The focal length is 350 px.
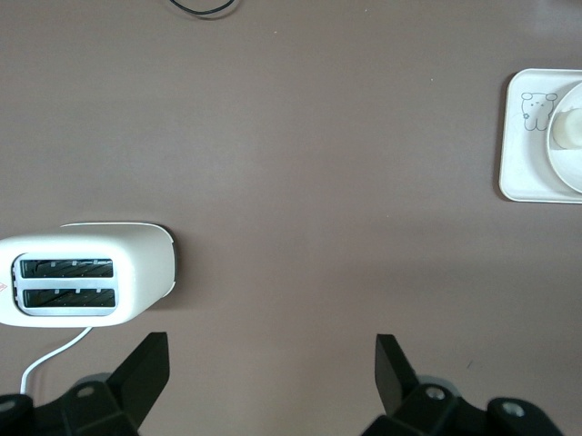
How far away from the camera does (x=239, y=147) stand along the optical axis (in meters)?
0.61

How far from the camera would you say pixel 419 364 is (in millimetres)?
639

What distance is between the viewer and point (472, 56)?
59.2cm

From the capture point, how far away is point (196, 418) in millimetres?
653

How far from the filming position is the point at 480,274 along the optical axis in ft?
2.05

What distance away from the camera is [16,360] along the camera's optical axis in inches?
25.52

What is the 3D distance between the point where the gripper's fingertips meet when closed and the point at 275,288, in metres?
0.47

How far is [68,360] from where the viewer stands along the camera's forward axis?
648mm

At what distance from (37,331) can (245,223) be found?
17.10 inches

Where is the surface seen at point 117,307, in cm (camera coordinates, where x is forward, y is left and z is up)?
(47.2, 23.7, -11.5)

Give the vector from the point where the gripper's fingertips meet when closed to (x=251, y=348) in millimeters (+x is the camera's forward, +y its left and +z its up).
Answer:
(476, 67, -168)

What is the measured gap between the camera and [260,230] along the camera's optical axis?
2.040 feet

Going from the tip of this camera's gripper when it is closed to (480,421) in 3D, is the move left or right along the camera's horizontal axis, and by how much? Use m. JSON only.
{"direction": "right", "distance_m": 0.063}

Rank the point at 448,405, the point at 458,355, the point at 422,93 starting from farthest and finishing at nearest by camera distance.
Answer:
the point at 458,355
the point at 422,93
the point at 448,405

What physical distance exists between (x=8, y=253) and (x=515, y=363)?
0.83 meters

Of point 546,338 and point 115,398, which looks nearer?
point 115,398

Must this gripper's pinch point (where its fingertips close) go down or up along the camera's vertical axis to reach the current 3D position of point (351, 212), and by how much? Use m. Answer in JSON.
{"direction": "up", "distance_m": 0.079}

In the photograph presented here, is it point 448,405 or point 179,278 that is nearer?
point 448,405

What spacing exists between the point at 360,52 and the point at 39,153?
1.922ft

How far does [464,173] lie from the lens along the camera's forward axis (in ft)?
2.00

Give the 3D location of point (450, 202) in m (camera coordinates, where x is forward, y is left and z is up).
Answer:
(0.613, -0.274, 0.035)

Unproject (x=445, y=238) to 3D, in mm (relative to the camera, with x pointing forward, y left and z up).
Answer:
(619, -267, -29)

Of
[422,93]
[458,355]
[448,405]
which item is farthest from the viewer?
[458,355]

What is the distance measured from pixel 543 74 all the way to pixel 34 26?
34.09 inches

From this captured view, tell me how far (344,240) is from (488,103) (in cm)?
34.1

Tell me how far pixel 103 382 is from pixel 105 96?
620 millimetres

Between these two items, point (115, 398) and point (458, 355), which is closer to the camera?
point (115, 398)
